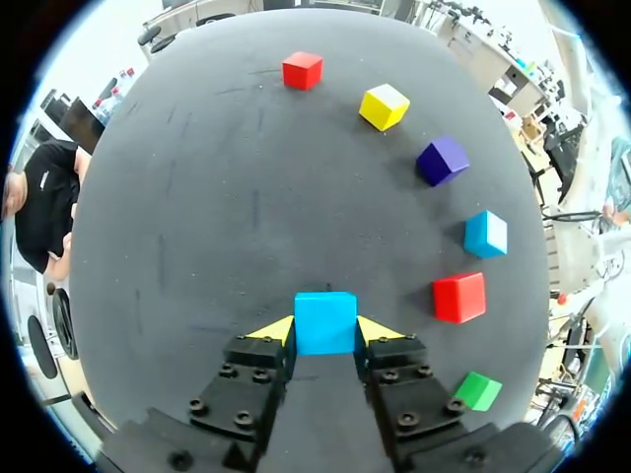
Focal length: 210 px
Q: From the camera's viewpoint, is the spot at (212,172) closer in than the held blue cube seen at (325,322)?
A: Nope.
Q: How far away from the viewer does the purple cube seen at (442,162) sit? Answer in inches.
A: ~5.4 inches.
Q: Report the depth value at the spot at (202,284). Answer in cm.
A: ~12.9 centimetres.
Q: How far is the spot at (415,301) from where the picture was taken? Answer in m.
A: ~0.140 metres.
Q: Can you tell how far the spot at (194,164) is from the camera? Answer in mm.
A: ~147 millimetres.
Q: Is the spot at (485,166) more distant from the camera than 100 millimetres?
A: Yep.
